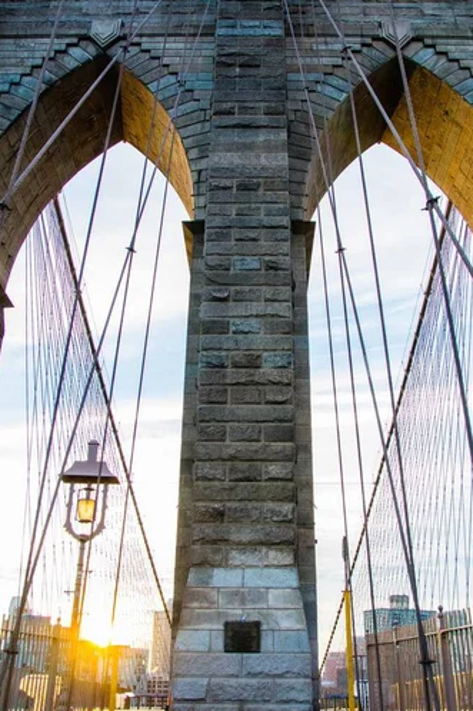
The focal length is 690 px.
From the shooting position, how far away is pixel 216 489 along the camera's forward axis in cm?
559

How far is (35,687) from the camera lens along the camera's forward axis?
429 cm

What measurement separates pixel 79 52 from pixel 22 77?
2.68 ft

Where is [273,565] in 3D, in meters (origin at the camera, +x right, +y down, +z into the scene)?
(0.29, 1.61, 5.26)

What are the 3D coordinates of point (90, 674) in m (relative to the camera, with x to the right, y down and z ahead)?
(-1.11, 2.42, 5.23)

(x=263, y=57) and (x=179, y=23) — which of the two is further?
(x=179, y=23)

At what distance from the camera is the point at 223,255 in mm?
6590

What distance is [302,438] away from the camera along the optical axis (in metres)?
6.42

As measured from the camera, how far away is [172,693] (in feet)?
15.8

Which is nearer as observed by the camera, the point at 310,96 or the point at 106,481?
the point at 106,481

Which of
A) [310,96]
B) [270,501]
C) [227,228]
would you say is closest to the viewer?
[270,501]

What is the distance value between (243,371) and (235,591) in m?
1.88

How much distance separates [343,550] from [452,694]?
1931 mm

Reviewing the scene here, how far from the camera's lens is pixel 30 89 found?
8851mm

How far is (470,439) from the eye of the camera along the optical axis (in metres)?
2.64

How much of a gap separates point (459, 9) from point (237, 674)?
29.0 feet

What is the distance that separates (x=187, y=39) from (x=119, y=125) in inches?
66.7

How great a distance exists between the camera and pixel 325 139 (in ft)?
27.2

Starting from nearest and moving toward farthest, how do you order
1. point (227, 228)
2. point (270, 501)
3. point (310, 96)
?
point (270, 501) < point (227, 228) < point (310, 96)

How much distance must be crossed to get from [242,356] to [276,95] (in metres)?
3.12

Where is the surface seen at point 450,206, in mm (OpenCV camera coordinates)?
(3388, -2347, 10841)

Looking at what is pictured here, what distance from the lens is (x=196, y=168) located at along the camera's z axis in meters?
8.14

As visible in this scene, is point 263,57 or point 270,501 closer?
point 270,501
